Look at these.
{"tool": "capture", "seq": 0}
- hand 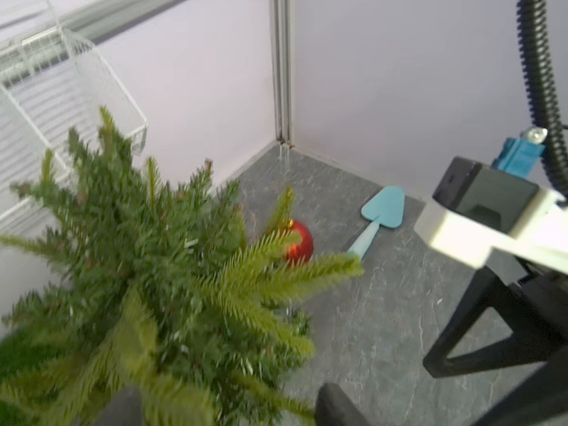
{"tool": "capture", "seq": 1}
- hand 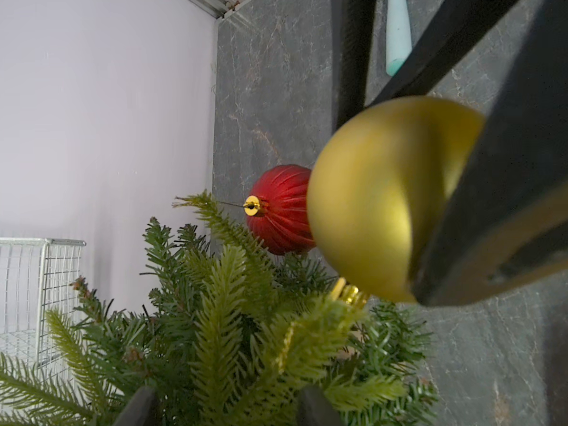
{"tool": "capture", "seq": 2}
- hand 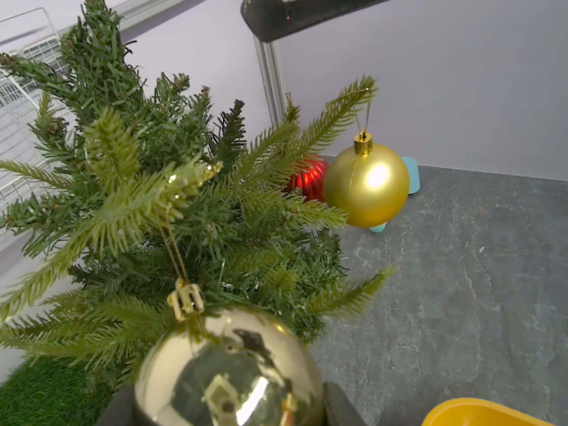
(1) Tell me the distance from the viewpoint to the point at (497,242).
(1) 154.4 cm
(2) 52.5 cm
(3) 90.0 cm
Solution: 2
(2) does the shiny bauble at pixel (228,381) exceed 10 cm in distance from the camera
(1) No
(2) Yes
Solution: 1
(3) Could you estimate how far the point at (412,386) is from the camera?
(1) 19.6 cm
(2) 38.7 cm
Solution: 2
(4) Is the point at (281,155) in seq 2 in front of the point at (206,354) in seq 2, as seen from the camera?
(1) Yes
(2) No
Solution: 2
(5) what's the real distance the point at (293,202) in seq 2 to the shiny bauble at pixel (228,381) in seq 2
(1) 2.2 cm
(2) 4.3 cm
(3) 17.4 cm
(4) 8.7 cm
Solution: 3
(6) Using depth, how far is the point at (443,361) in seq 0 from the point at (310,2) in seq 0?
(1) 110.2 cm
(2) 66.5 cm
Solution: 2
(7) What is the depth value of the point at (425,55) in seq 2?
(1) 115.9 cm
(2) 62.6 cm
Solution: 2
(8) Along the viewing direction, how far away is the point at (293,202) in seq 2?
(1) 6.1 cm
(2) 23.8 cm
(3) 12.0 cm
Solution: 2
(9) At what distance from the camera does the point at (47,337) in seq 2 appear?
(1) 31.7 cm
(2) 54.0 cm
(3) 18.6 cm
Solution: 3
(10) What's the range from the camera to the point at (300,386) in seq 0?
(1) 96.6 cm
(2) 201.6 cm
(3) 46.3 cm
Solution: 3
